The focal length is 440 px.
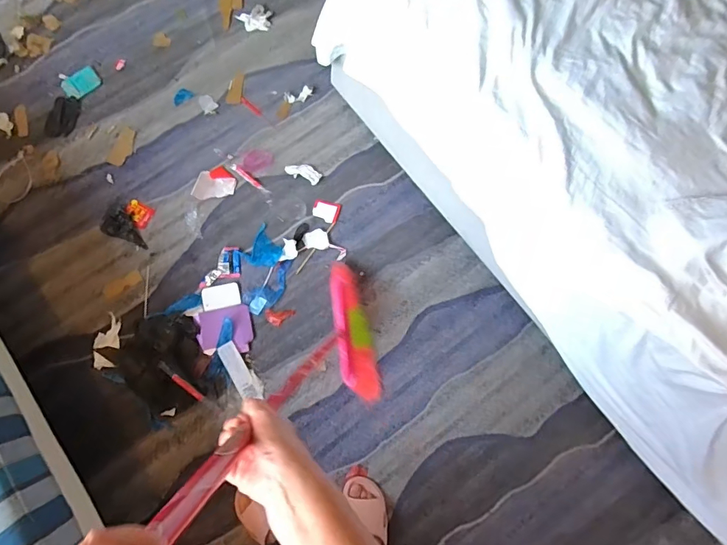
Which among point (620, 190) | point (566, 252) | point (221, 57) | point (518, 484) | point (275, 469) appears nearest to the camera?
point (275, 469)

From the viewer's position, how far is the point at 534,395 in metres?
1.189

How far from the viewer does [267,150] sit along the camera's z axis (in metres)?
1.267

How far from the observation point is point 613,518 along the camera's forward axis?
114.8 centimetres

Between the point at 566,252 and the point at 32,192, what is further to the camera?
the point at 32,192

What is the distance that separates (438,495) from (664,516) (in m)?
0.549

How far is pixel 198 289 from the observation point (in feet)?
3.727

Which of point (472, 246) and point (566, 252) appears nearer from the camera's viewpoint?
point (566, 252)

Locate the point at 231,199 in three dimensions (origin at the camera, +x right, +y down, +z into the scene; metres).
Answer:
(-0.376, -0.205, 1.212)

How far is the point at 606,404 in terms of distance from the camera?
3.509 ft

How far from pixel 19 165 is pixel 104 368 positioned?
0.628 m

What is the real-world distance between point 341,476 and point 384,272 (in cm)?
53.6

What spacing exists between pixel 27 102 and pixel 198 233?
65.5 centimetres

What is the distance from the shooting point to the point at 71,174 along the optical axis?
3.835 feet

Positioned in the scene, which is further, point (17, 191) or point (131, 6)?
point (131, 6)

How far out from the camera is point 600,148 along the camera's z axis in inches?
32.53

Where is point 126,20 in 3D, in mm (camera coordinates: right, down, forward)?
(-743, -785, 1308)

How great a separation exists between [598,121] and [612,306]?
0.352m

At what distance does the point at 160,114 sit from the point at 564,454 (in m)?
1.435

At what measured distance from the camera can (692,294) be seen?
0.796 metres

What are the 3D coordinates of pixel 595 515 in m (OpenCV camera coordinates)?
(0.564, 0.599, 1.141)

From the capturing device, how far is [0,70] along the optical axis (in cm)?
119.8

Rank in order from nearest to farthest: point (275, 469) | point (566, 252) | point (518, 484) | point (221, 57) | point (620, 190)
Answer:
1. point (275, 469)
2. point (620, 190)
3. point (566, 252)
4. point (518, 484)
5. point (221, 57)
